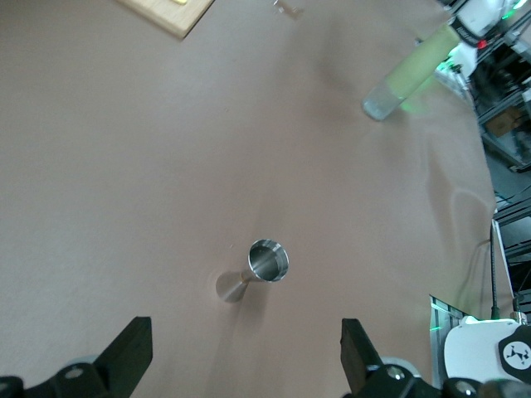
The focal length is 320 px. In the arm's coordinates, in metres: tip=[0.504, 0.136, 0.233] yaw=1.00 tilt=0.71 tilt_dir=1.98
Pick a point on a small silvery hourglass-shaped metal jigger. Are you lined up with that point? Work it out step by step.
Small silvery hourglass-shaped metal jigger: pixel (267, 260)
Where the gripper would land if lowered vertically: (167, 350)
Gap right in the image ≈ 0.086 m
Gap up in the image ≈ 0.091 m
Image right, in the arm's axes = (cos(yaw), sin(yaw)) = (cos(1.00), sin(1.00)) = (0.540, 0.841)
Image up, in the arm's axes = (-sin(yaw), cos(yaw)) = (-0.841, 0.540)
Move = gap right × image right + gap up × image up = 0.086 × (0.540, 0.841) + 0.091 × (-0.841, 0.540) = (-0.030, 0.121) m
Goal = tip + move = (0.504, 0.136) + (-0.030, 0.121) = (0.474, 0.257) m
Length of the move = √((-0.030)² + 0.121²) = 0.125 m
Lined up (within 0.02 m)? 0.125 ≥ 0.02, so no
